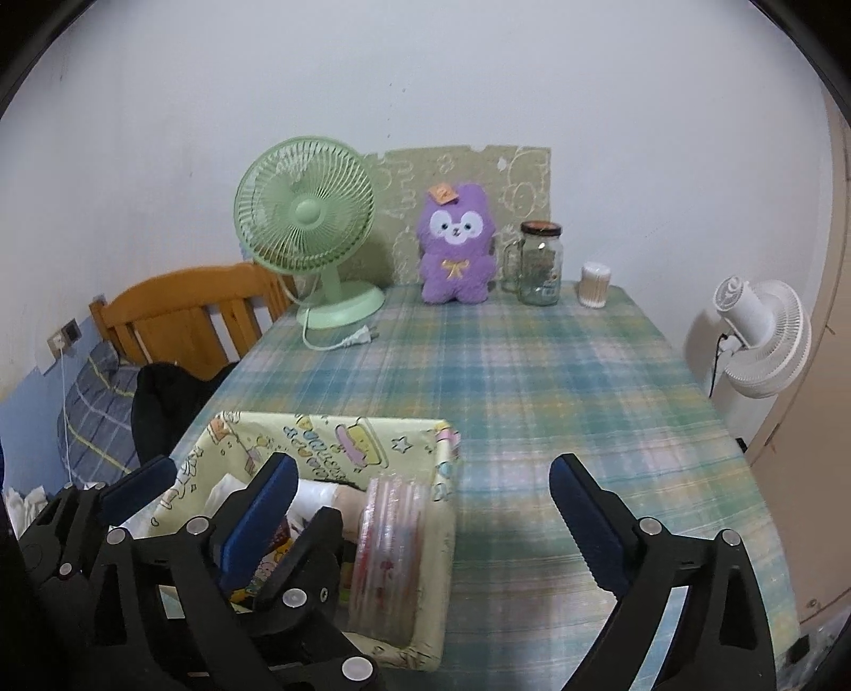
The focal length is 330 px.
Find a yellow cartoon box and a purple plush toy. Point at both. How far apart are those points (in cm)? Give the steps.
Yellow cartoon box: at (338, 449), depth: about 23.4 cm
Purple plush toy: at (456, 231), depth: about 52.3 cm
Offset across the image: about 31.6 cm
Depth offset = 52.3 - 23.4 = 28.9 cm
Straight-line distance = sqrt(offset across the image^2 + depth offset^2) = sqrt(31.6^2 + 28.9^2) = 42.8 cm
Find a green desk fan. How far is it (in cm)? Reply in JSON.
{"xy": [306, 204], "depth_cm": 39.0}
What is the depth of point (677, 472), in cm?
24.3
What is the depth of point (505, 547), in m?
0.226
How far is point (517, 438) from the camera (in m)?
0.318
